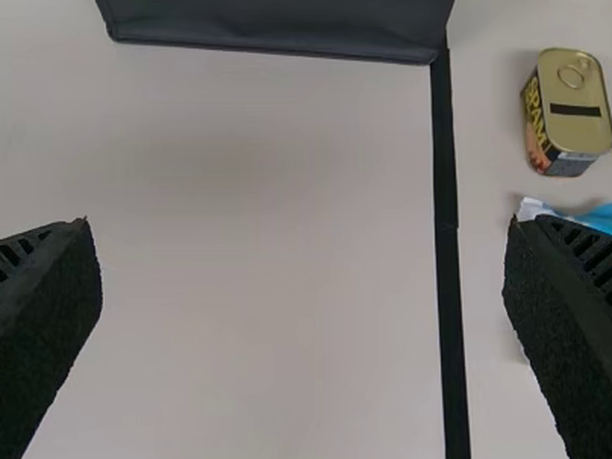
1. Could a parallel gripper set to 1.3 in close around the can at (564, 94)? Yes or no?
No
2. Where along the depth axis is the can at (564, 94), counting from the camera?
19.0 in
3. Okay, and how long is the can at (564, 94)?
4.3 in
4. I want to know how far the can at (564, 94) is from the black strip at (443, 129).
4.0 in
